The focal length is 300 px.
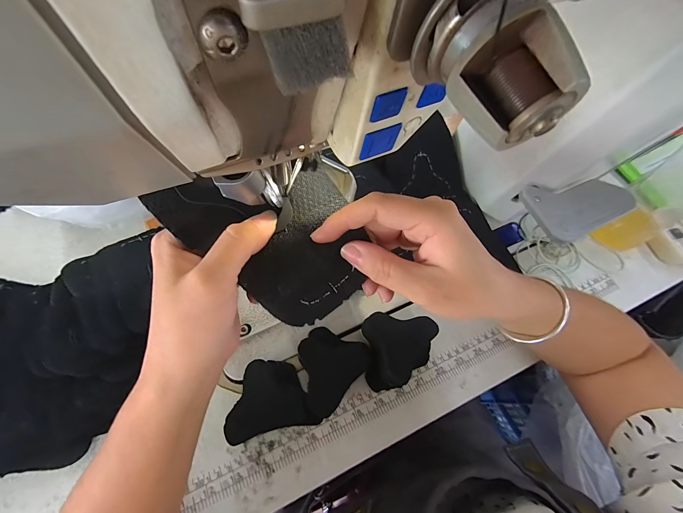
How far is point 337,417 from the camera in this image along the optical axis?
0.307m

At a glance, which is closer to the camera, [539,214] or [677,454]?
[677,454]

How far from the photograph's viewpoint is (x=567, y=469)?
434 mm

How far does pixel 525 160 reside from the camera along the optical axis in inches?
12.12

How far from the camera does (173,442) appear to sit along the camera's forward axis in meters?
0.181

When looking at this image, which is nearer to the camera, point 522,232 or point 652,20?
point 652,20

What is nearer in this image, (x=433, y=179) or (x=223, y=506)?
(x=223, y=506)

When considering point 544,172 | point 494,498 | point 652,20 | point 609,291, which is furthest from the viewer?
point 609,291

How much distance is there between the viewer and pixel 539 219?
0.306 metres

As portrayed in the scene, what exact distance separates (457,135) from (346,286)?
0.300m

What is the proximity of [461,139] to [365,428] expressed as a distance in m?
0.355

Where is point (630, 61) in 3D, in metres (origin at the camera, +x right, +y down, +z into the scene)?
(0.200, -0.134, 0.206)

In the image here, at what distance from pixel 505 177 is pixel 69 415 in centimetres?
48.6

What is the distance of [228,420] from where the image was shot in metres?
0.276

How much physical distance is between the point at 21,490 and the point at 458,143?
58.1cm

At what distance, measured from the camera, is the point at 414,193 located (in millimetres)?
383

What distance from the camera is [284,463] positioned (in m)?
0.289

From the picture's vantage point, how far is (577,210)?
309 mm

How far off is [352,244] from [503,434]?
788 millimetres

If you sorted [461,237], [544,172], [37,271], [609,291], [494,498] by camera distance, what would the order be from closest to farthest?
1. [461,237]
2. [494,498]
3. [544,172]
4. [37,271]
5. [609,291]

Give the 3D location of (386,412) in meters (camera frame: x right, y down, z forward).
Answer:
(0.046, 0.162, 0.310)

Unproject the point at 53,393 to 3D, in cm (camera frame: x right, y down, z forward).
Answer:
(-23.8, 11.3, 24.7)

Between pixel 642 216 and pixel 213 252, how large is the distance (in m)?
0.521
